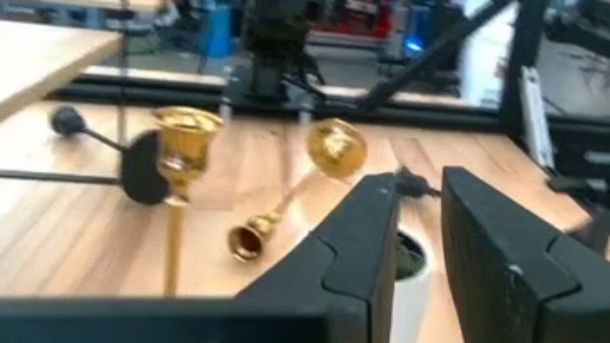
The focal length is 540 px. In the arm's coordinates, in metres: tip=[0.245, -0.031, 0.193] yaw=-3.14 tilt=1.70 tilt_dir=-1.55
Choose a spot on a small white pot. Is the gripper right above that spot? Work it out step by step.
Small white pot: pixel (413, 286)
Going straight down, the gripper lands: below the picture
Error right in the picture ≈ 0.030 m
Error up in the picture ≈ 0.174 m
Picture right, in the arm's axes = (cos(yaw), sin(yaw)) = (cos(-3.14), sin(-3.14)) = (-1.000, -0.002)
Picture up, in the arm's axes = (-sin(yaw), cos(yaw)) = (0.002, -1.000)
Move = error right * picture right + error up * picture up = 0.030 * (-1.000, -0.002) + 0.174 * (0.002, -1.000) = (-0.030, -0.174) m
Goal = tip + move = (0.245, -0.031) + (-0.030, -0.174) = (0.215, -0.205) m
Distance to move = sqrt((-0.030)^2 + (-0.174)^2) = 0.177 m
Lined up (within 0.02 m)? 0.177 >= 0.02, so no
